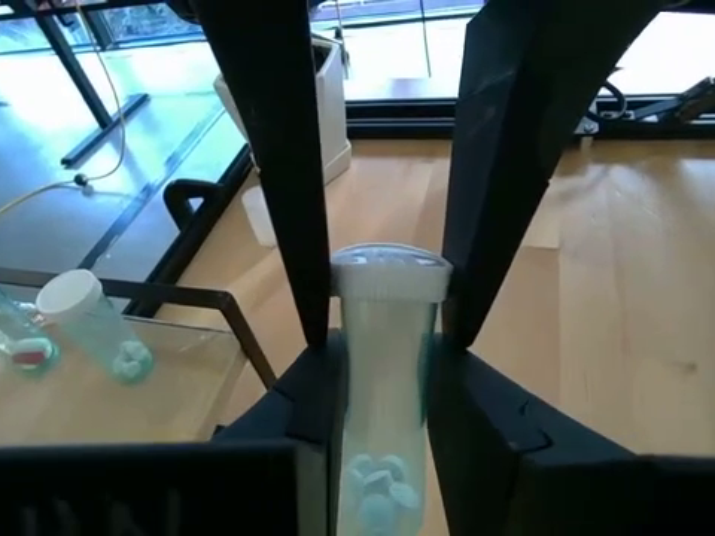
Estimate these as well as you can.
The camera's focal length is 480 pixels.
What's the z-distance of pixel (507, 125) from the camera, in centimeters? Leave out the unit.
8.2
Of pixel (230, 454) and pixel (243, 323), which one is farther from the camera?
pixel (243, 323)
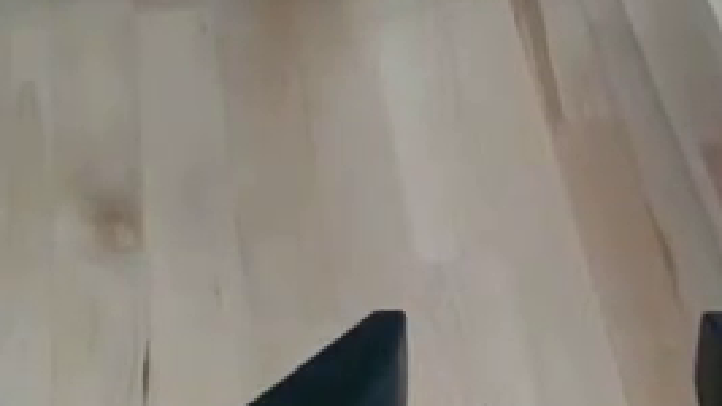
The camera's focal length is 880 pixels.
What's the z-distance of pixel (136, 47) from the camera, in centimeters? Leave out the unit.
54.3
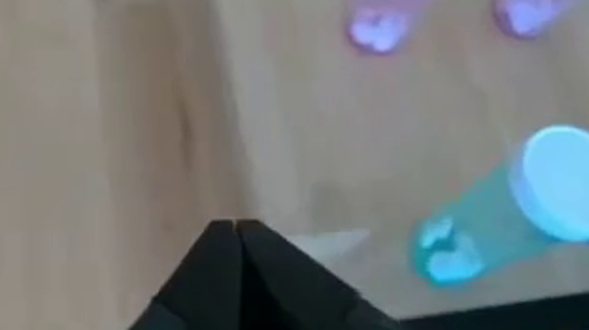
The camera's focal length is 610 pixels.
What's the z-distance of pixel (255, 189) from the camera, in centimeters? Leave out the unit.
19.8
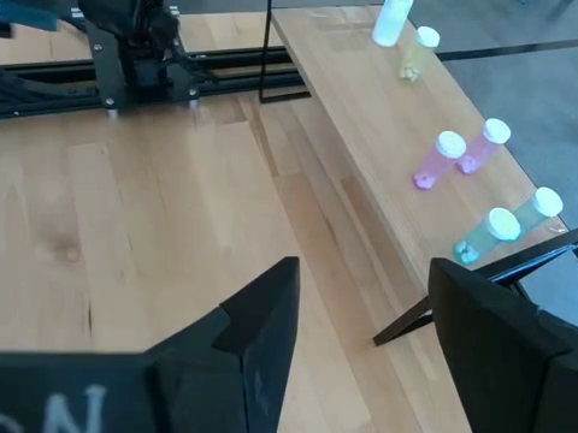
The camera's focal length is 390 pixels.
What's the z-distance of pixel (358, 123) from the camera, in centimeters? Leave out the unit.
41.8
